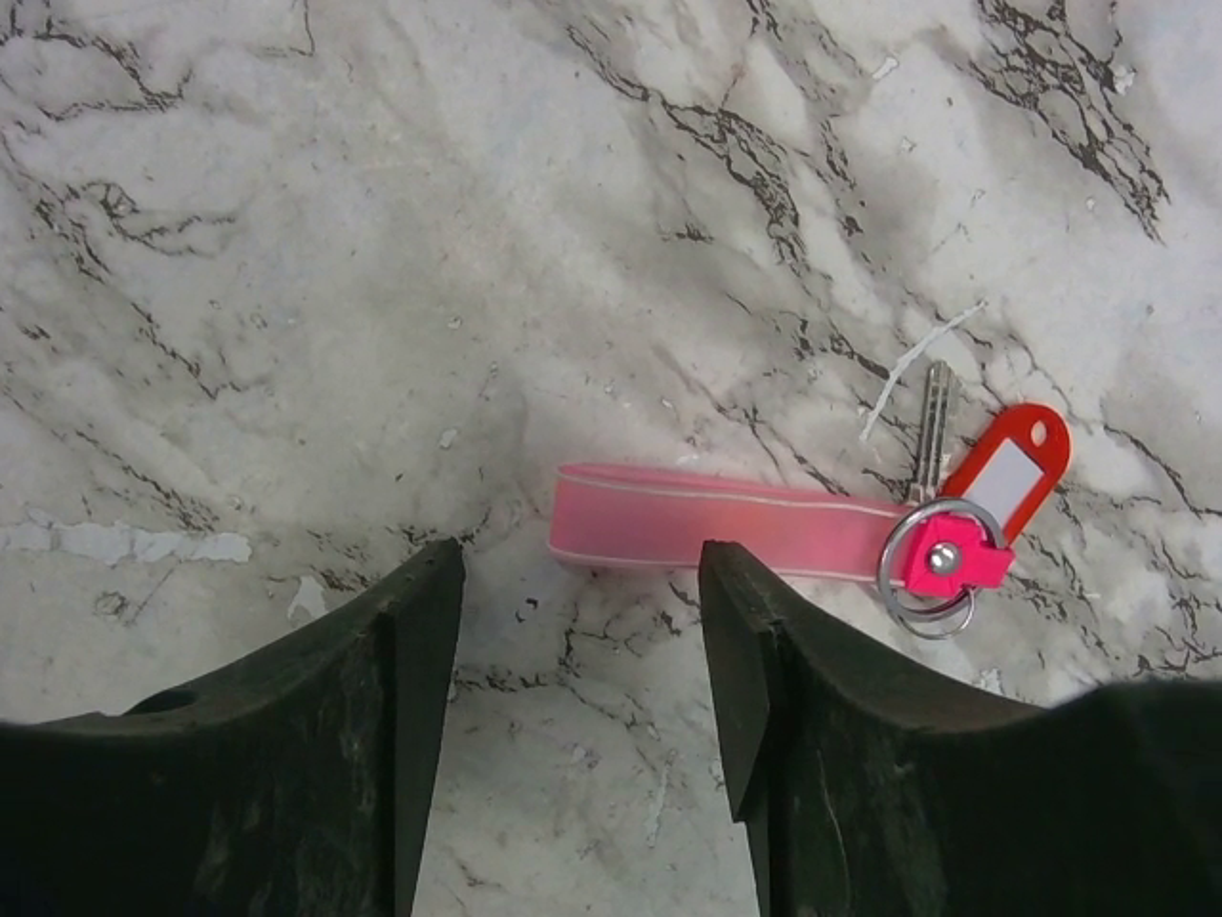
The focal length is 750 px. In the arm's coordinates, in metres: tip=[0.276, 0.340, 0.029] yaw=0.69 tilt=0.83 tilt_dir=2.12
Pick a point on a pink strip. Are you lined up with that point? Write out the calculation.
Pink strip: pixel (621, 514)
Where the gripper would land, going straight down: (573, 544)
Error right in the image ≈ 0.010 m
Error up in the image ≈ 0.006 m
Image right, in the arm's axes = (cos(yaw), sin(yaw)) = (cos(0.69), sin(0.69)) = (0.771, 0.637)
Image up, in the arm's axes = (-sin(yaw), cos(yaw)) = (-0.637, 0.771)
Move = error right × image right + error up × image up = 0.010 × (0.771, 0.637) + 0.006 × (-0.637, 0.771) = (0.004, 0.011) m
Target = tip + move = (0.276, 0.340) + (0.004, 0.011) = (0.280, 0.351) m
Distance to move = √(0.004² + 0.011²) = 0.012 m
Lined up (within 0.02 m)? 0.012 < 0.02, so yes
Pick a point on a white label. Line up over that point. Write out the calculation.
White label: pixel (1012, 476)
Where the gripper would land, going straight down: (573, 544)
Error right in the image ≈ 0.104 m
Error up in the image ≈ 0.013 m
Image right, in the arm's axes = (cos(yaw), sin(yaw)) = (cos(0.69), sin(0.69)) = (0.771, 0.637)
Image up, in the arm's axes = (-sin(yaw), cos(yaw)) = (-0.637, 0.771)
Move = error right × image right + error up × image up = 0.104 × (0.771, 0.637) + 0.013 × (-0.637, 0.771) = (0.072, 0.076) m
Target = tip + move = (0.276, 0.340) + (0.072, 0.076) = (0.348, 0.416) m
Distance to move = √(0.072² + 0.076²) = 0.105 m
Lined up already (within 0.02 m)? 0.105 ≥ 0.02, so no
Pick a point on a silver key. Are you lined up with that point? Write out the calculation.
Silver key: pixel (940, 383)
Where the gripper would land, going straight down: (573, 544)
Error right in the image ≈ 0.085 m
Error up in the image ≈ 0.034 m
Image right, in the arm's axes = (cos(yaw), sin(yaw)) = (cos(0.69), sin(0.69)) = (0.771, 0.637)
Image up, in the arm's axes = (-sin(yaw), cos(yaw)) = (-0.637, 0.771)
Move = error right × image right + error up × image up = 0.085 × (0.771, 0.637) + 0.034 × (-0.637, 0.771) = (0.044, 0.080) m
Target = tip + move = (0.276, 0.340) + (0.044, 0.080) = (0.320, 0.420) m
Distance to move = √(0.044² + 0.080²) = 0.091 m
Lined up (within 0.02 m)? 0.091 ≥ 0.02, so no
